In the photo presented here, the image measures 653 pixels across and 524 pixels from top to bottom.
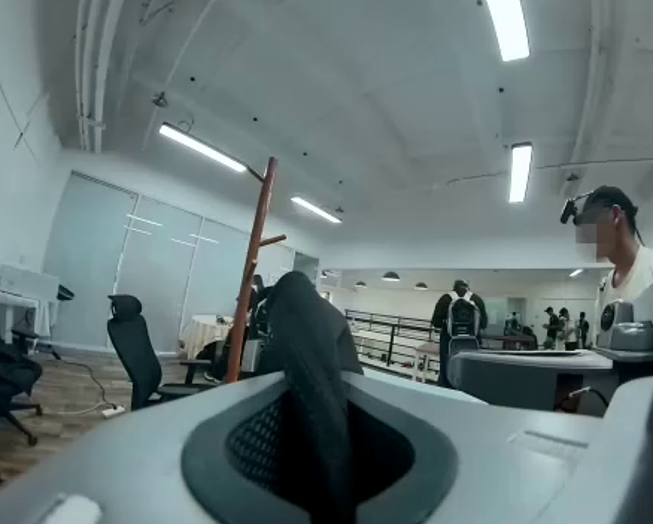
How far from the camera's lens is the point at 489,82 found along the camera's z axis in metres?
1.784

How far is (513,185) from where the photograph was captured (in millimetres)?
2210

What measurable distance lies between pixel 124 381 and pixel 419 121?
4.860 meters

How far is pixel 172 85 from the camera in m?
2.090

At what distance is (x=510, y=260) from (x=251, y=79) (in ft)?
15.887

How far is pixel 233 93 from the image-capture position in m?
2.453

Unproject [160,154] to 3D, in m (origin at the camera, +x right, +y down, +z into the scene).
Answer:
(-2.575, -1.688, 2.792)

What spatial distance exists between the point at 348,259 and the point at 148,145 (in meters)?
4.465

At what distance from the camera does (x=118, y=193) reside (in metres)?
2.399

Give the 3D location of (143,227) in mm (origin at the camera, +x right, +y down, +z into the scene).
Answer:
(-2694, -509, 2726)

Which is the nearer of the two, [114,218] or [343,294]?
[114,218]

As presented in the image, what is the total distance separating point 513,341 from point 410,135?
4.055m

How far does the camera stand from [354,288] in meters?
5.495

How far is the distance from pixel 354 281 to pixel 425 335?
2.013 m

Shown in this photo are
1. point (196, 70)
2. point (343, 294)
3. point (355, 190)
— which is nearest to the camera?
point (196, 70)

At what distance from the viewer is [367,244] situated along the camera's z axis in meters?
5.012

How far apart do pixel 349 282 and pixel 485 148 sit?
152.76 inches

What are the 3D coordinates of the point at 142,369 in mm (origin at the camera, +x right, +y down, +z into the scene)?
(-1175, 700, 1106)

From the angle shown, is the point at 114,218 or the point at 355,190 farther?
the point at 355,190

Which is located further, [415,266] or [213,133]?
[415,266]

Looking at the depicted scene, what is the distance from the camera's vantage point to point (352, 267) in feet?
16.776

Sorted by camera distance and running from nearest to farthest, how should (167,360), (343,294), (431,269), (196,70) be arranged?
(196,70) → (167,360) → (431,269) → (343,294)

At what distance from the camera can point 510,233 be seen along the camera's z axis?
340.1cm
